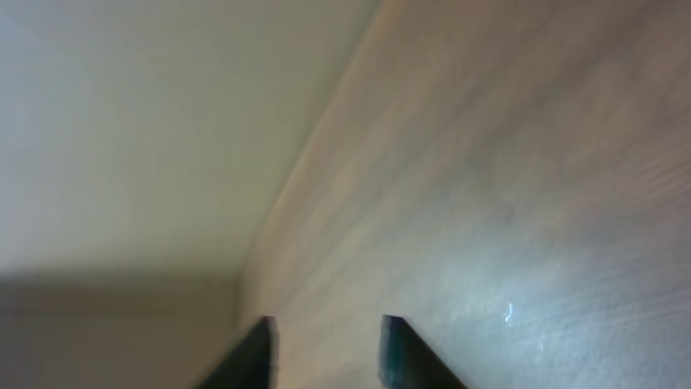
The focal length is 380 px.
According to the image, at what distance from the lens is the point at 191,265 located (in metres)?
1.018

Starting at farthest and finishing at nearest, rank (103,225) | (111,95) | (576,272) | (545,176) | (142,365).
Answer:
(142,365) → (103,225) → (111,95) → (545,176) → (576,272)

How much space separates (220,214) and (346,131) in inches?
17.61

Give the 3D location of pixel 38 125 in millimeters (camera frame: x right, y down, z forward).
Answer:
(-482, -108, 569)

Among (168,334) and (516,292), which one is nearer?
(516,292)

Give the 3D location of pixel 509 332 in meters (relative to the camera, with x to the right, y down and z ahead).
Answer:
(0.106, 0.089, 0.244)

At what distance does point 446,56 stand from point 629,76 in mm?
165

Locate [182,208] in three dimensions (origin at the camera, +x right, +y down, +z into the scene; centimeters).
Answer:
(-35.4, 3.1, 80.1)

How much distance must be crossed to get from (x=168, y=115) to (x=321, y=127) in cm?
24.5

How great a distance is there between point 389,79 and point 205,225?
61.2 centimetres

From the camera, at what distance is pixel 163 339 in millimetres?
999

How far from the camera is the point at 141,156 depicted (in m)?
0.657

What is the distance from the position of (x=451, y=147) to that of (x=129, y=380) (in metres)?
1.017

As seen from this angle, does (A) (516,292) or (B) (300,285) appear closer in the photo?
(A) (516,292)

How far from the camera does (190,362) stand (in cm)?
99.1

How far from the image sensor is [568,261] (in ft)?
0.705

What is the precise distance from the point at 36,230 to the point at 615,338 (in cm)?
101.5

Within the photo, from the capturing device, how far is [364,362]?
0.401 metres

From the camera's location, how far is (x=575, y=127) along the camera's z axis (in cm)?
22.1

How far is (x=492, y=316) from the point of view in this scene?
258mm

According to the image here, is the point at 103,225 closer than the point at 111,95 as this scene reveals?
No

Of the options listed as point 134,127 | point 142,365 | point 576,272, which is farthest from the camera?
point 142,365

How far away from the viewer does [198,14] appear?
0.466 m
